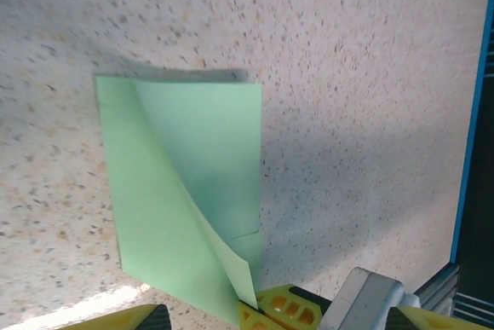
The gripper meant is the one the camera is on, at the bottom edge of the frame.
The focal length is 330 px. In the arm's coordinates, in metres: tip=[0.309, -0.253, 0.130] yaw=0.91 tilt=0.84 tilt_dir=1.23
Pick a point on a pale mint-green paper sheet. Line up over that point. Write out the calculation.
Pale mint-green paper sheet: at (182, 141)
Going straight down, the gripper lands at: (113, 228)
Error right in the image ~ 0.043 m
Error up in the image ~ 0.044 m
Image right, in the arm's axes = (cos(yaw), sin(yaw)) = (cos(0.91), sin(0.91)) = (0.614, 0.790)
Image up, in the arm's axes = (-sin(yaw), cos(yaw)) = (-0.790, 0.614)
Move = error right * image right + error up * image up = 0.043 * (0.614, 0.790) + 0.044 * (-0.790, 0.614) = (-0.008, 0.061) m
New position = tip + move = (0.309, -0.253) + (-0.008, 0.061) = (0.301, -0.192) m
Distance to move = sqrt((-0.008)**2 + 0.061**2) = 0.062 m
Lined up before the move (within 0.02 m)? 0.062 >= 0.02, so no
